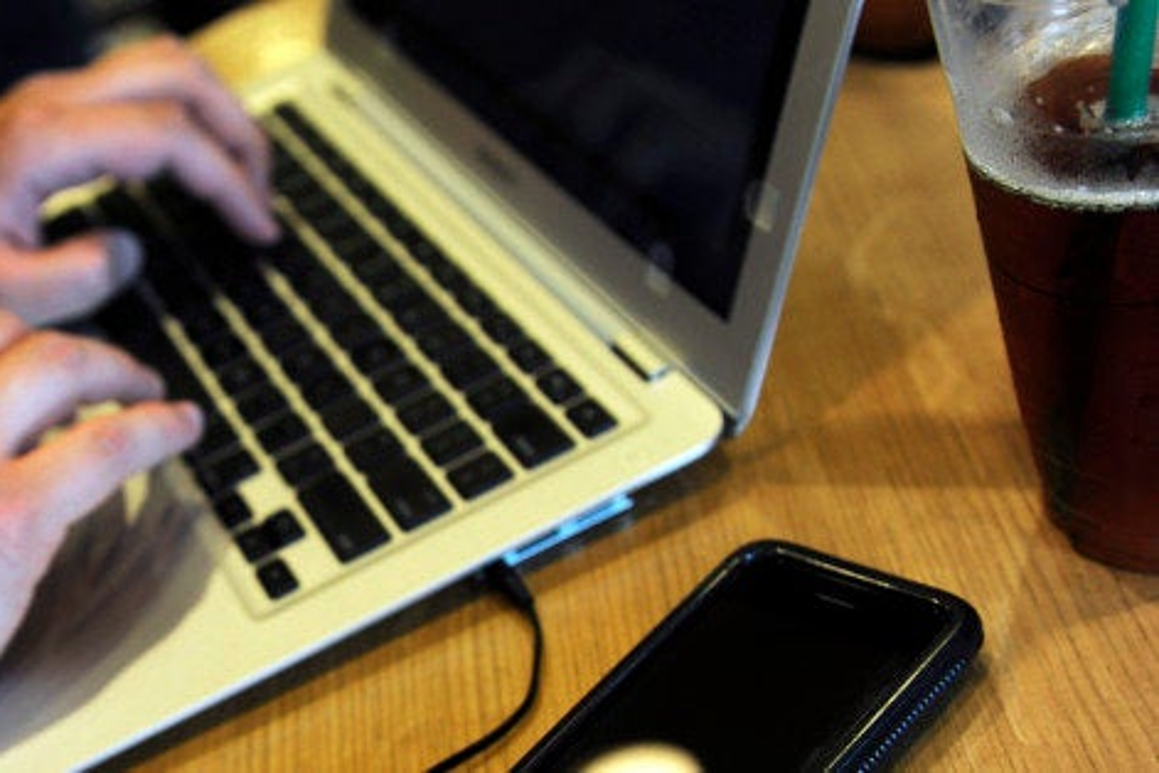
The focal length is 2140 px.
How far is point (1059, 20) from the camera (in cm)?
77.2
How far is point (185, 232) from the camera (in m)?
1.074
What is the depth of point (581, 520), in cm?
88.3
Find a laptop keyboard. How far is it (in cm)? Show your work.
Position in the image: (335, 363)
Endpoints: (104, 195), (508, 481)
Apparent span = √((508 − 104)² + (481 − 195)²) = 495 px
Actual span ≈ 22.0 cm
Distance = focal length × actual span / apparent span = 2140 × 22.0 / 495 = 95.1 cm
